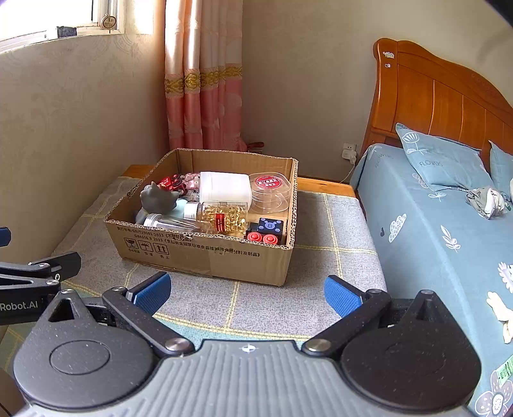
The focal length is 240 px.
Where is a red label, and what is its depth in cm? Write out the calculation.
Pixel: (266, 181)
Edges: (255, 182), (281, 182)
Span in pixels = 281 - 255 = 26 px
Real span ≈ 4.5 cm
Depth = focal length * real span / span in pixels = 240 * 4.5 / 26 = 41.5 cm
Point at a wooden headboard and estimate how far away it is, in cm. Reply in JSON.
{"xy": [435, 96], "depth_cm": 88.2}
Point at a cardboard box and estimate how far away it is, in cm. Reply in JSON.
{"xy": [211, 255], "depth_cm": 28.5}
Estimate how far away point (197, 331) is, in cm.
25.8
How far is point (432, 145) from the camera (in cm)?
91.7
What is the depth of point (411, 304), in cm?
7.0
